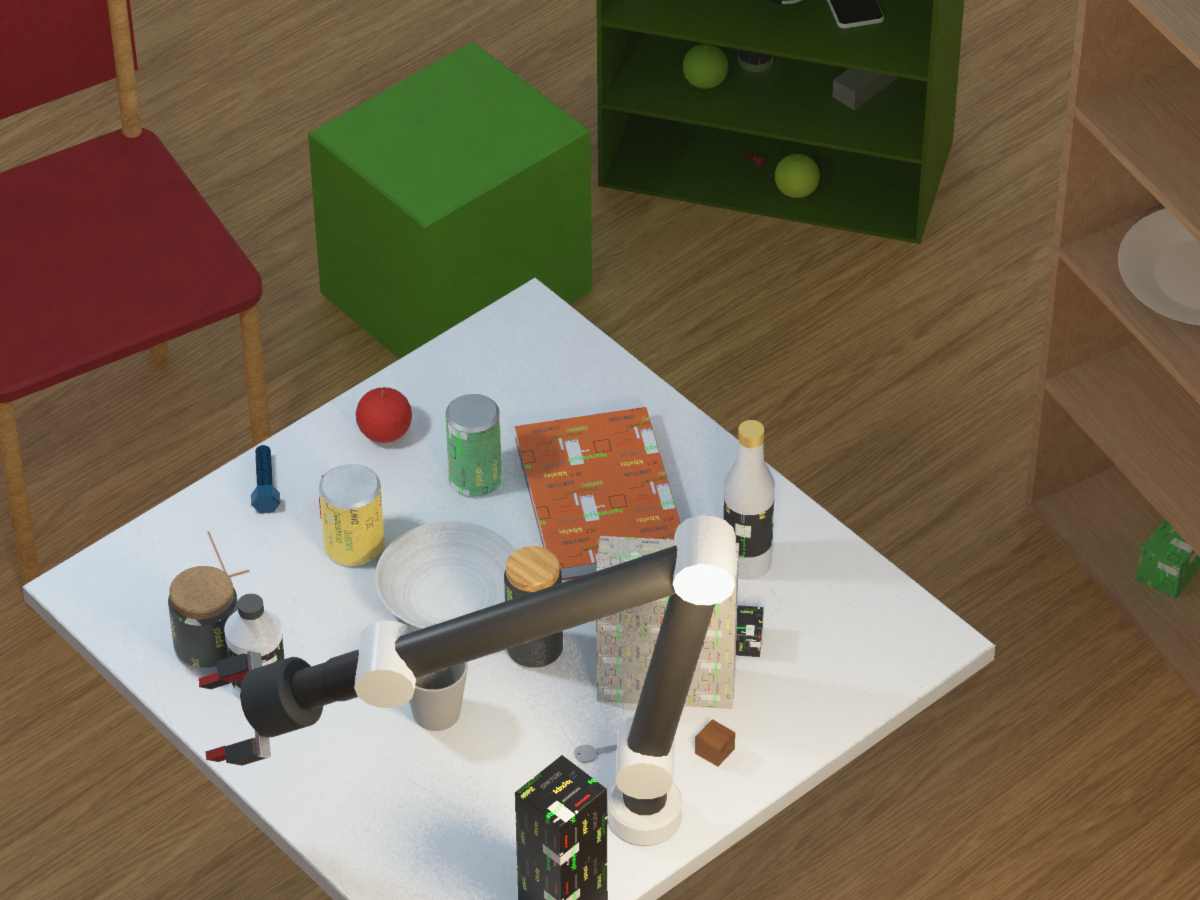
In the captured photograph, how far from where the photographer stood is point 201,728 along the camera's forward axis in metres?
4.57

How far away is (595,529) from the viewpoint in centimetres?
475.1

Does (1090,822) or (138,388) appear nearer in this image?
(1090,822)

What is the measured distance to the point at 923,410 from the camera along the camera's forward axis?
19.625ft

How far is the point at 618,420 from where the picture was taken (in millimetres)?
4878

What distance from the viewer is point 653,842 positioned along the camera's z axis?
443.7cm

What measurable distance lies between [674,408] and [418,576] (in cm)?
42.4

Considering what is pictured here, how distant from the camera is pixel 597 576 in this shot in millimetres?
4162

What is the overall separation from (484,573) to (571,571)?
10.5 cm

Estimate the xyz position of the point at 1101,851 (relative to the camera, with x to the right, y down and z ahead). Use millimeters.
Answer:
(692, 554, 5393)

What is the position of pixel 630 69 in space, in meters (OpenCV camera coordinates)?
(0.049, -0.610, 6.265)

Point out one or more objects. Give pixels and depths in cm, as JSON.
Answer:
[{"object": "bottle", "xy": [751, 502], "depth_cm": 462.3}, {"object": "cube", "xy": [715, 743], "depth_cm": 450.3}]

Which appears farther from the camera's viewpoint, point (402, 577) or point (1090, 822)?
point (1090, 822)

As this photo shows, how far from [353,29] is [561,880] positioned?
2.65 meters

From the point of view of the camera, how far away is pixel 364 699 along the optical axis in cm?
422.8

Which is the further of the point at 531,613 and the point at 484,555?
the point at 484,555

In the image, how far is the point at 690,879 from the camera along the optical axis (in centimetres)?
536.3

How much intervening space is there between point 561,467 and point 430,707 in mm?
436
